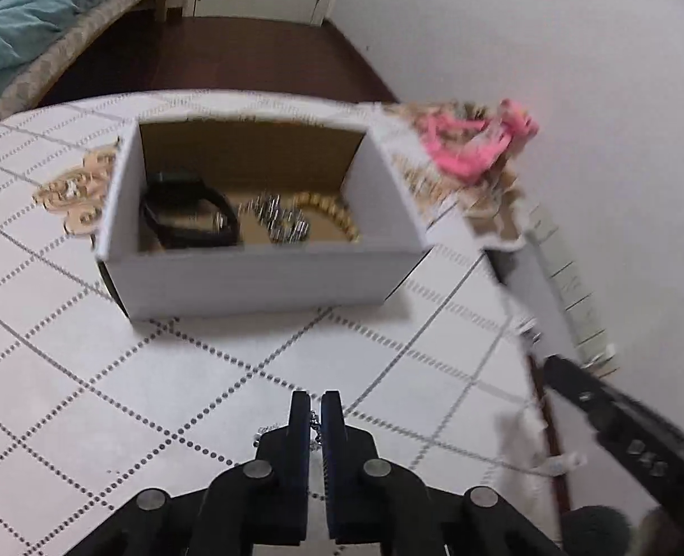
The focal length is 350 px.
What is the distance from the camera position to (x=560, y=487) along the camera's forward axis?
632 millimetres

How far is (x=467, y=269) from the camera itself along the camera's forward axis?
309 millimetres

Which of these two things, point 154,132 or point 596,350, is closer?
point 154,132

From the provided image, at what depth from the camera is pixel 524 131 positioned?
737 mm

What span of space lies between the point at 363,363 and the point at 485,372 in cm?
10.9

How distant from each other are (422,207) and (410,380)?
180mm

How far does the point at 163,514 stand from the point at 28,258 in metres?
0.243

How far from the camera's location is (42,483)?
0.365ft

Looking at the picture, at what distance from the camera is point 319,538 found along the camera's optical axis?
0.503 ft

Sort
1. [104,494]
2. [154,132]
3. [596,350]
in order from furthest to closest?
1. [596,350]
2. [154,132]
3. [104,494]

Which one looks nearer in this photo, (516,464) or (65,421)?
(65,421)

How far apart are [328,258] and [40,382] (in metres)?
0.193

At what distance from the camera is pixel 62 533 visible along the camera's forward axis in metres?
0.101

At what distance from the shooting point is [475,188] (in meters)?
0.840

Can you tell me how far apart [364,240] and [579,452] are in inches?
31.29

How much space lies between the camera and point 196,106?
1.051 ft

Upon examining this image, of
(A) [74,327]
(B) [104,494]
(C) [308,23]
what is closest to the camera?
(B) [104,494]

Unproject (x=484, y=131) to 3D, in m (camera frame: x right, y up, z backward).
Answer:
(0.383, 0.396, -0.805)

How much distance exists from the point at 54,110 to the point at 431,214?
0.449 m

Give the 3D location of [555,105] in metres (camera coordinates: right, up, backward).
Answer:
(0.539, 0.439, -0.659)

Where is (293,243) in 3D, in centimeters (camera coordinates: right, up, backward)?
(-3.6, 2.6, -25.2)

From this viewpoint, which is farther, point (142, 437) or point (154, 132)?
point (154, 132)

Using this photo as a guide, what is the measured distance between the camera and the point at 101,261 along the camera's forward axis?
0.131 m
